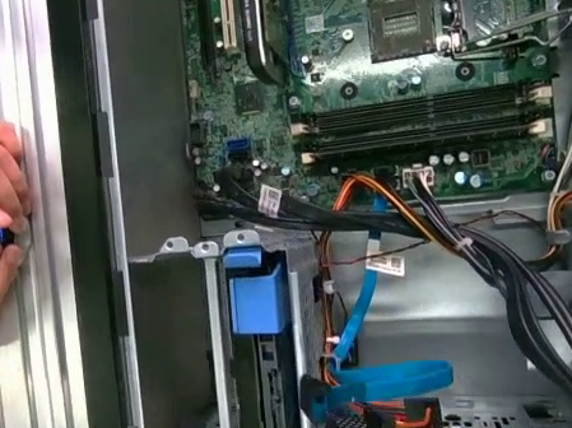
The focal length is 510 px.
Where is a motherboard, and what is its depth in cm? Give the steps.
Pixel: (382, 56)
Opposite edges: (187, 68), (556, 68)
Apparent size = 556 - 187 = 369 px
Real size ~ 25.0 cm
Distance from the camera = focal length * real size / apparent size = 510 * 25.0 / 369 = 34.6 cm
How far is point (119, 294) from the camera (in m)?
0.243
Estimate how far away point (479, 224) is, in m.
0.340
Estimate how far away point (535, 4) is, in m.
0.311
